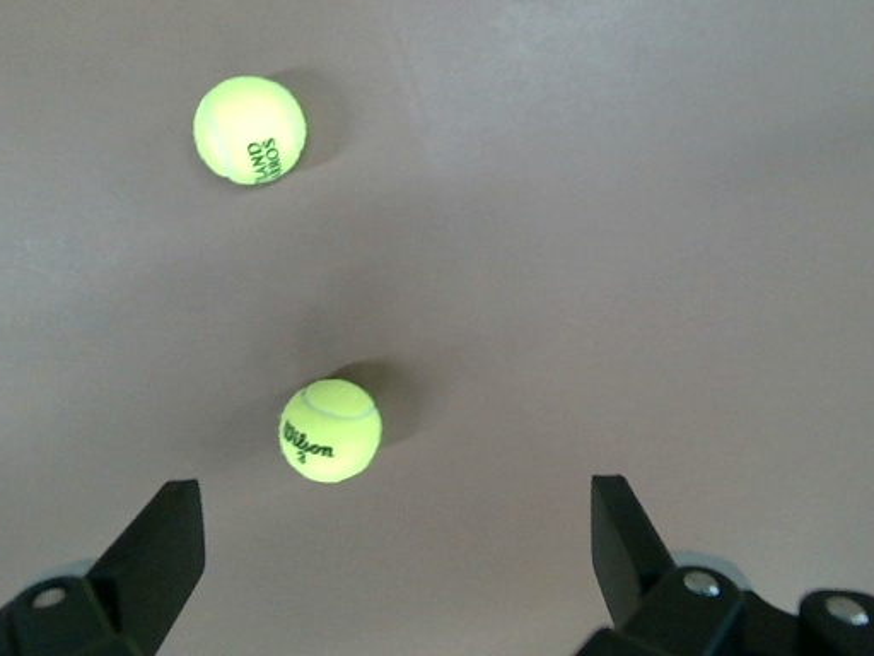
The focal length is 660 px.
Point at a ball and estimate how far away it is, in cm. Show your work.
Location: (250, 118)
Opposite edges: (193, 130), (306, 130)
Size in the image = 306 − 193 = 113 px
Real size ≈ 6.6 cm
Depth = focal length × real size / size in the image = 660 × 6.6 / 113 = 38.5 cm
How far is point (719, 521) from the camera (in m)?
0.499
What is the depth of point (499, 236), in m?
0.461
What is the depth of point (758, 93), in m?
0.444
